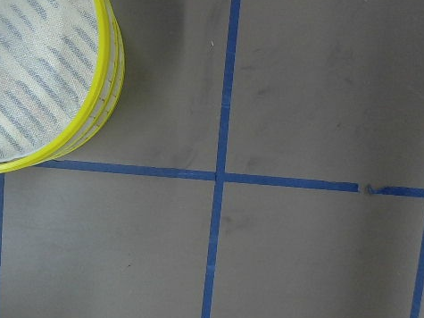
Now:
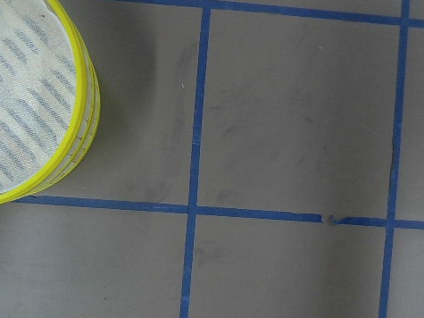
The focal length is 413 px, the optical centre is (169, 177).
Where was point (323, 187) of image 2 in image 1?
[361, 154]
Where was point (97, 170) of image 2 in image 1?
[121, 134]
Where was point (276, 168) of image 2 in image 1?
[311, 133]
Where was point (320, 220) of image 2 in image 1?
[356, 189]
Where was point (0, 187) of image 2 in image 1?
[21, 150]
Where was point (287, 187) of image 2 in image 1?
[323, 154]
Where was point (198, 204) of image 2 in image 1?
[226, 170]
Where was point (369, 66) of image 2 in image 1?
[420, 21]
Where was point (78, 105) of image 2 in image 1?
[101, 64]
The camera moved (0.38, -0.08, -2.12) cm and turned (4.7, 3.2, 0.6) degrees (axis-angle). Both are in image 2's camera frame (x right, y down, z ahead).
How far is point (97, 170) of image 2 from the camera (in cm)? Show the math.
Match in image 1: (121, 134)
Lens distortion: small
Corrected for the turn = (121, 134) rotated by (-4.7, -3.2, -0.6) degrees = (97, 168)
Parallax in y = 168 − 170 = -2 px, too small to triangulate
Depth by eye ≈ 47.5 cm
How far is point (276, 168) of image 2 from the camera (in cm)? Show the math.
Match in image 1: (311, 133)
Lens distortion: small
Corrected for the turn = (311, 133) rotated by (-4.7, -3.2, -0.6) degrees = (285, 166)
Parallax in x = 285 − 276 = 9 px, too small to triangulate
Depth by eye ≈ 48.4 cm
